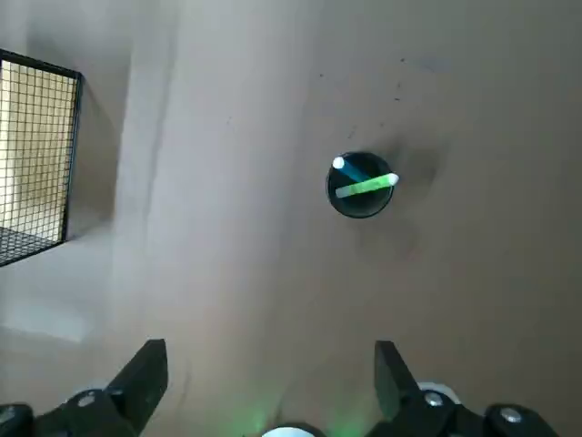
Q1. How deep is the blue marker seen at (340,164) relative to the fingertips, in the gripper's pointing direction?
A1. approximately 30.6 centimeters

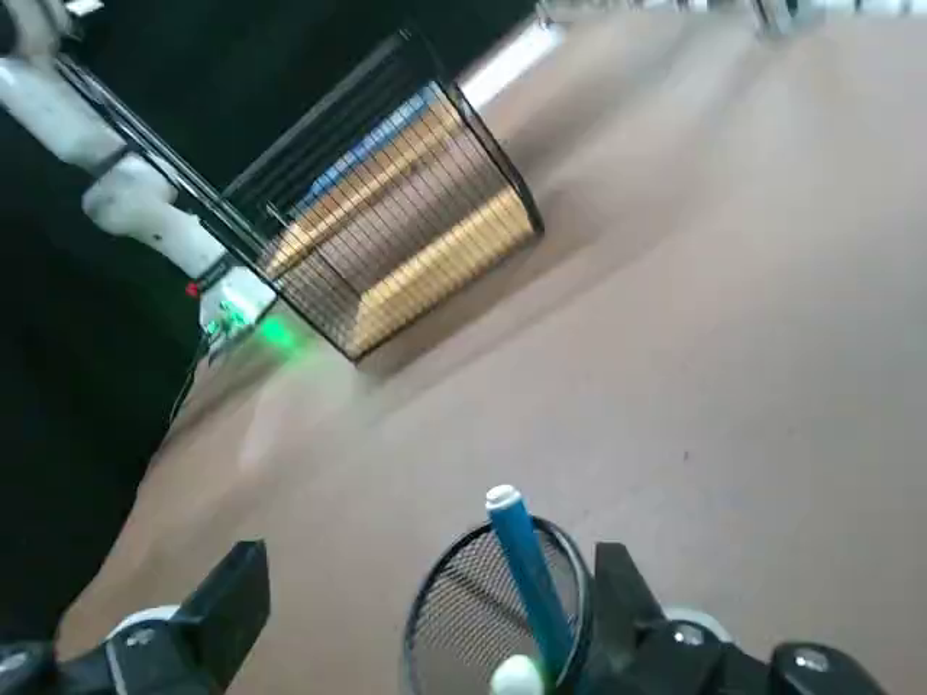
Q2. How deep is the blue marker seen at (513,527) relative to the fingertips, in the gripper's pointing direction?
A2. approximately 6.6 centimeters

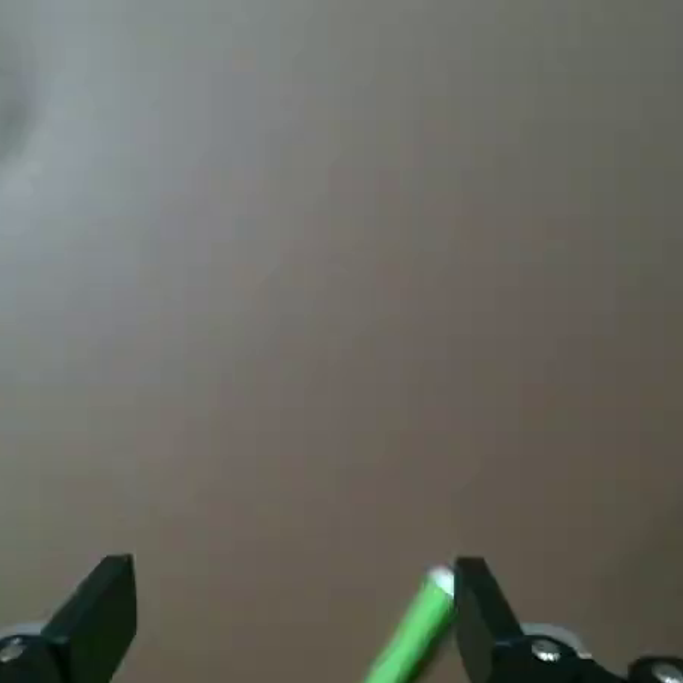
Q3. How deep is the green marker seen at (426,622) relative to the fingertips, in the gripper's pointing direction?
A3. approximately 14.7 centimeters

